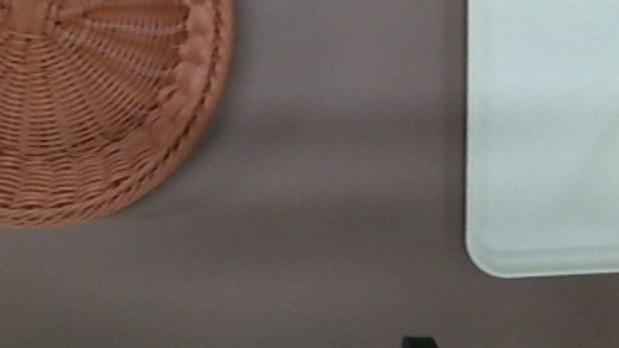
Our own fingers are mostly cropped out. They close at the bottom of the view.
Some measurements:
For a straight-on approach to the basket at [17, 2], what lateral and vertical repositioning does the gripper need first? Reply in plain English.
Answer:
I'd say 156 millimetres to the left and 80 millimetres up.
Moving forward 200 millimetres along where it's aimed, does the hand stay short of the basket at [17, 2]? Yes or no?
Answer:
Yes.
How should I move — left/right, up/down — so the gripper aims at the tray at [571, 95]? Reply in plain English.
Answer:
250 millimetres to the right and 12 millimetres up, then it's aligned.
How far is the tray at [571, 95] in front of your fingers, counting only the gripper's forward direction? Reply in plain English.
Answer:
Looks like 356 millimetres.
